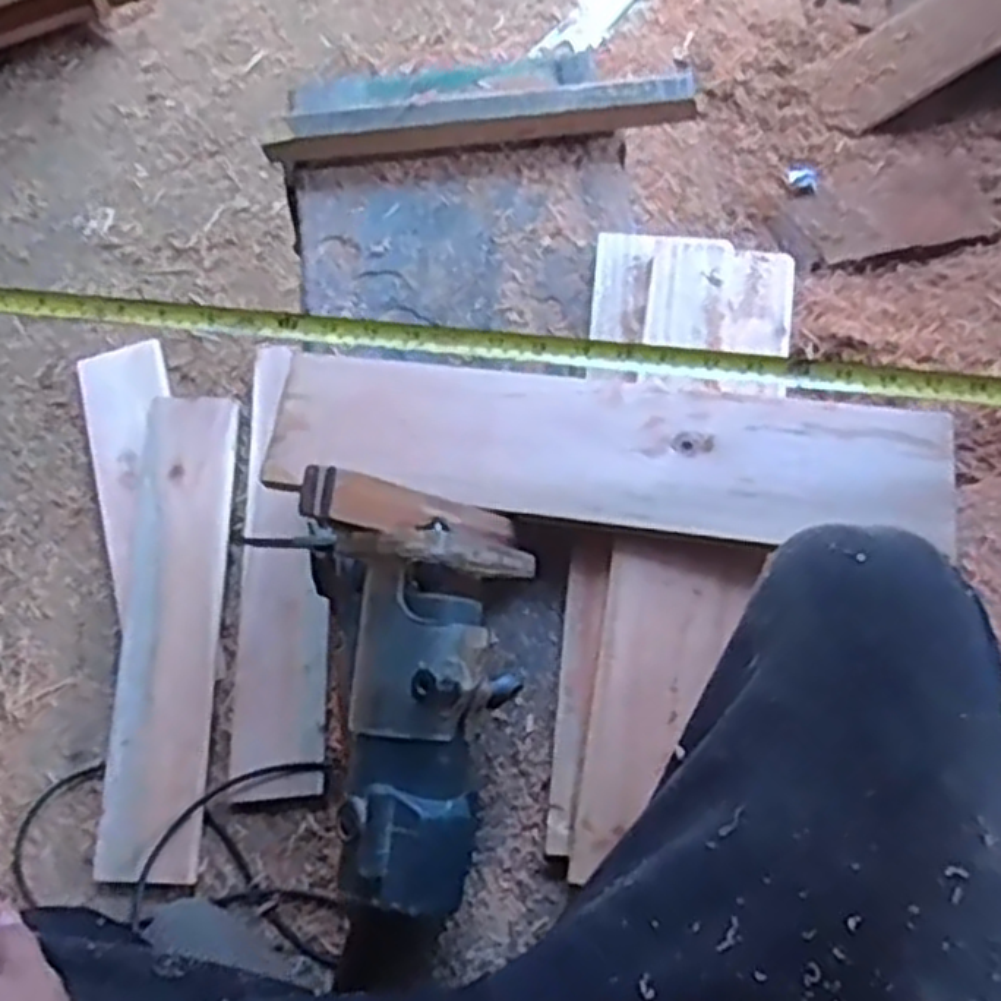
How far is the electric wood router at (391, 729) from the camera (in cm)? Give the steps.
Endpoints: (309, 466), (417, 978)
Physical size ≈ 29.7 cm
Apparent size = √((417 - 309)² + (978 - 466)²) = 523 px
Focal length ≈ 1000 px
Distance = focal length × physical size / apparent size = 1000 × 29.7 / 523 = 56.8 cm
